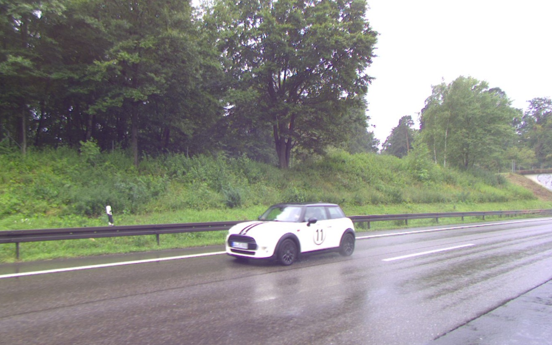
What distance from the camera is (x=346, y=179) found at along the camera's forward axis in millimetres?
30150

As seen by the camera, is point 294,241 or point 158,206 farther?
point 158,206

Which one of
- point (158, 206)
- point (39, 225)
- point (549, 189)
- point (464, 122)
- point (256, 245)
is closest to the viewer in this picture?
point (256, 245)

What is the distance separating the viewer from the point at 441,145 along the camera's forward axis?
5090 cm

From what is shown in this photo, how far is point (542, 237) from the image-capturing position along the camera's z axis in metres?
17.9

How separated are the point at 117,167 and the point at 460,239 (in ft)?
47.0

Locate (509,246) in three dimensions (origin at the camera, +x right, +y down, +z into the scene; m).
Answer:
(7.39, 2.30, 14.08)

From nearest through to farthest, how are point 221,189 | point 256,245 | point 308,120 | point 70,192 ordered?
point 256,245 → point 70,192 → point 221,189 → point 308,120

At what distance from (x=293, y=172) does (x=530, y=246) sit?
16222 millimetres

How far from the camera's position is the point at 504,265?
9.82 metres

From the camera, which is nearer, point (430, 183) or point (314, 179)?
point (314, 179)

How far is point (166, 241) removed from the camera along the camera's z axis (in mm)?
12596

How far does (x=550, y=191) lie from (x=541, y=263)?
194ft

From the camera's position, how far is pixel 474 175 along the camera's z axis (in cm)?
4692

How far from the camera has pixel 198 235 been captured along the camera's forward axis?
14041 mm

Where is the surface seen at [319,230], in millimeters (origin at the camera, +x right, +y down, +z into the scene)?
(1037, 1364, 10137)

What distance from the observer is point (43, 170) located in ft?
49.8

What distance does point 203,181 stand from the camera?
2046cm

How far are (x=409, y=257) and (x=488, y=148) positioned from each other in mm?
44877

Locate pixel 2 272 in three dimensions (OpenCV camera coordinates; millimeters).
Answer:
(-6639, 2311, 9065)

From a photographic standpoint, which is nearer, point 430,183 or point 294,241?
point 294,241

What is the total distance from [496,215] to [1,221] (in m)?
34.7

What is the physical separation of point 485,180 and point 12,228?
157ft
